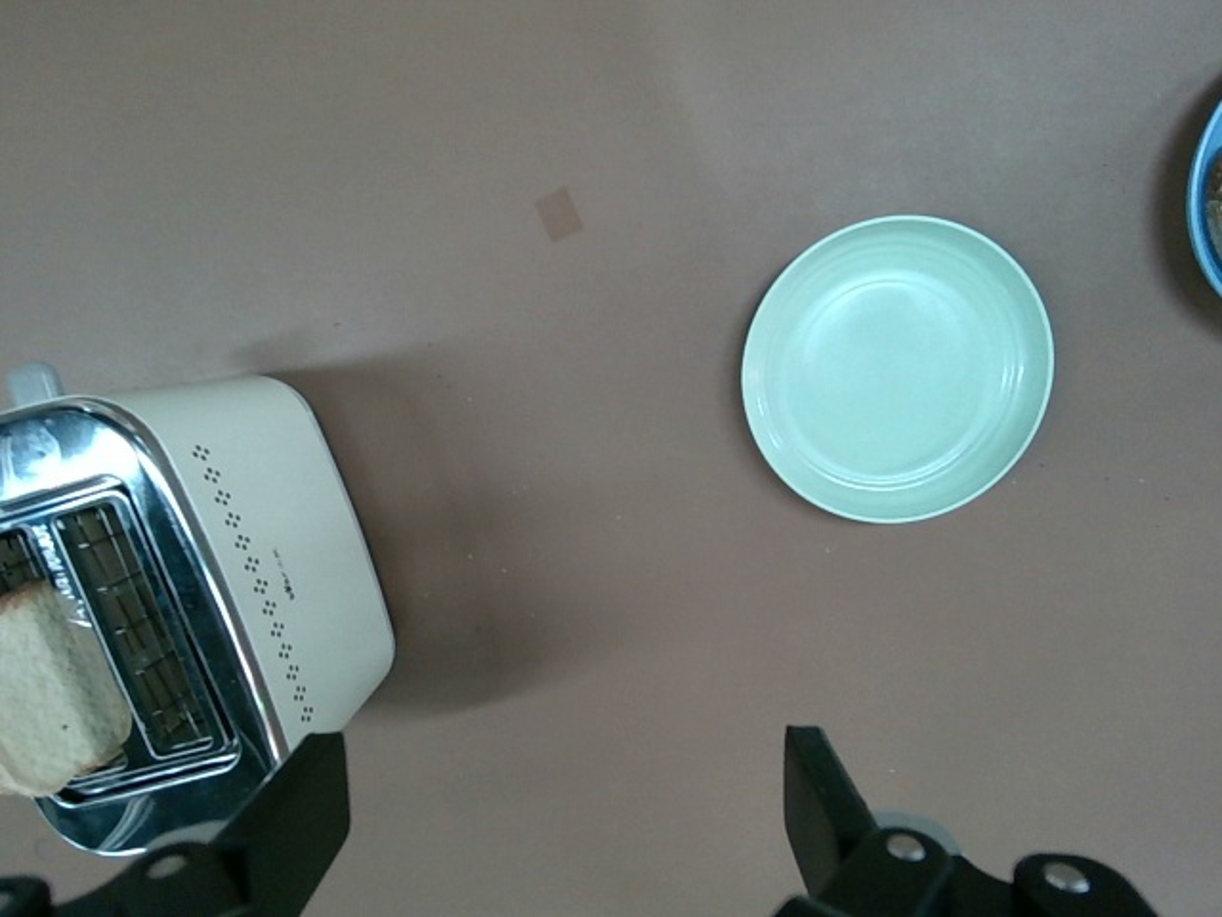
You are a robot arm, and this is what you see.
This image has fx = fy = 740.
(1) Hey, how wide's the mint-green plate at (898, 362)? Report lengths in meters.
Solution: 0.200
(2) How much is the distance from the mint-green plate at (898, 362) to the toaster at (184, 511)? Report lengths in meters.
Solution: 0.436
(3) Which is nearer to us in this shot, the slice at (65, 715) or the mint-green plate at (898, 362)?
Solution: slice
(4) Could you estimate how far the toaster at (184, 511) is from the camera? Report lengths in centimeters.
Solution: 37.0
